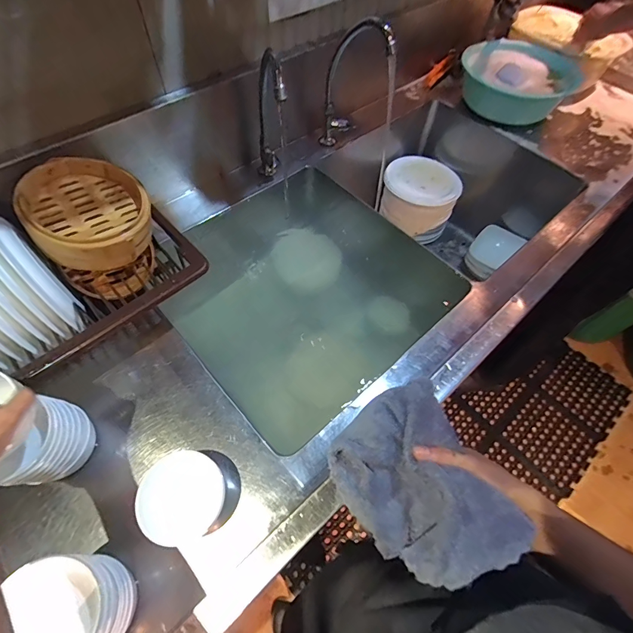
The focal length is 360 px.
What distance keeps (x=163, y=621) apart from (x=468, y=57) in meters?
1.43

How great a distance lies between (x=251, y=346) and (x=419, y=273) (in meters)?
0.42

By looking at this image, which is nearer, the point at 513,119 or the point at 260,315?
the point at 260,315

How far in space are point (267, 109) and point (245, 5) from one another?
0.582ft

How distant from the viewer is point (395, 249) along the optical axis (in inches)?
33.72

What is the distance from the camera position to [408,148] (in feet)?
4.16

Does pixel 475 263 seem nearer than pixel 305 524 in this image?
No

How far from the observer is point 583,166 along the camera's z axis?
962mm

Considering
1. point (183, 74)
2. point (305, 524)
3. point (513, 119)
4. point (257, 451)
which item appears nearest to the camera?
point (305, 524)

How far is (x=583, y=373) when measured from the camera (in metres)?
1.57

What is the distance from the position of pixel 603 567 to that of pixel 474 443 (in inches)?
44.41

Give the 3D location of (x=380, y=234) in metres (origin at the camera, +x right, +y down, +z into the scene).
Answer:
(0.152, -0.196, 0.868)

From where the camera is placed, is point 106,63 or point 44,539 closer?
point 44,539

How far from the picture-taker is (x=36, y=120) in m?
0.58

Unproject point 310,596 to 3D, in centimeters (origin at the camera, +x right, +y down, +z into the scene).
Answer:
(-0.8, 41.4, 53.6)

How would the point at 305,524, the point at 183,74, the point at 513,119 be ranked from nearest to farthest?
the point at 305,524 < the point at 183,74 < the point at 513,119

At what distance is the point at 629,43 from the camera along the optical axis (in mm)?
1062

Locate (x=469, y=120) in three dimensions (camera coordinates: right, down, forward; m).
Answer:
(0.451, -0.578, 1.070)

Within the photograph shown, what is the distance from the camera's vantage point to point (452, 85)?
112.7cm

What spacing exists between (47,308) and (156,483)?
278 mm

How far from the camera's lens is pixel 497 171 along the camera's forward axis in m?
1.18

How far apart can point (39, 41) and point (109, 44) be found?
99mm

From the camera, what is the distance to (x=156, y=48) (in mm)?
637
